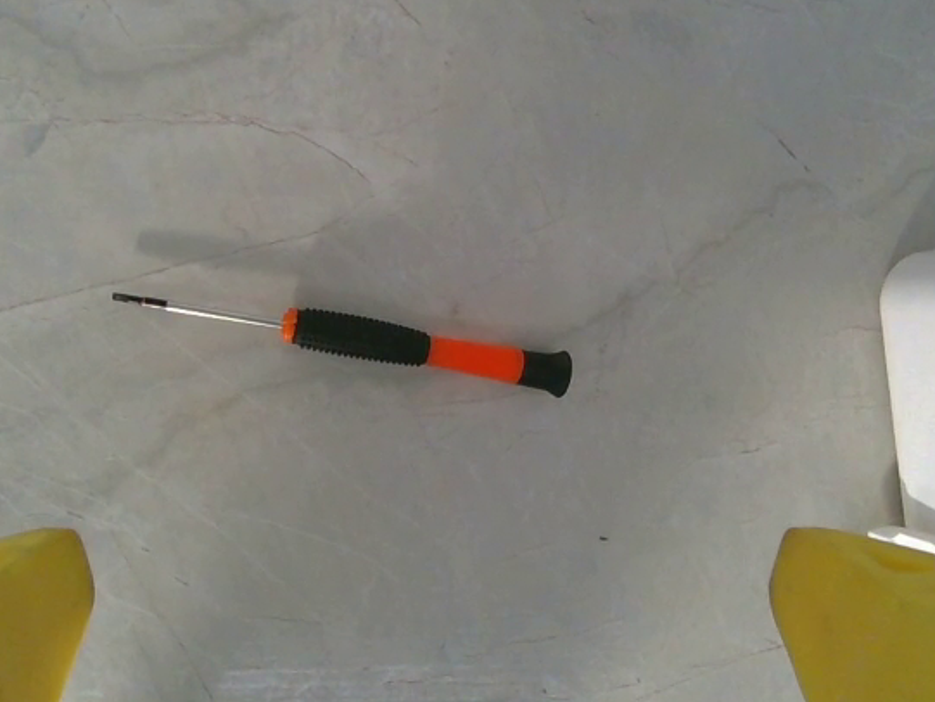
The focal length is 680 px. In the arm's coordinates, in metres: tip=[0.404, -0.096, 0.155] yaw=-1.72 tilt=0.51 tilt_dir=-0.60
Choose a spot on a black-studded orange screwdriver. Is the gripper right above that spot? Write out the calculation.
Black-studded orange screwdriver: at (329, 332)
Spot straight below the gripper: (330, 420)
Error right in the image ≈ -0.001 m
Error up in the image ≈ 0.029 m
Image right, in the arm's axes = (cos(yaw), sin(yaw)) = (cos(-1.72), sin(-1.72)) = (-0.149, -0.989)
Image up, in the arm's axes = (-sin(yaw), cos(yaw)) = (0.989, -0.149)
Move = error right × image right + error up × image up = -0.001 × (-0.149, -0.989) + 0.029 × (0.989, -0.149) = (0.029, -0.003) m
New position = tip + move = (0.404, -0.096) + (0.029, -0.003) = (0.433, -0.099) m
Distance to move = √(0.029² + (-0.003)²) = 0.029 m
Lined up (within 0.02 m)? 0.029 ≥ 0.02, so no
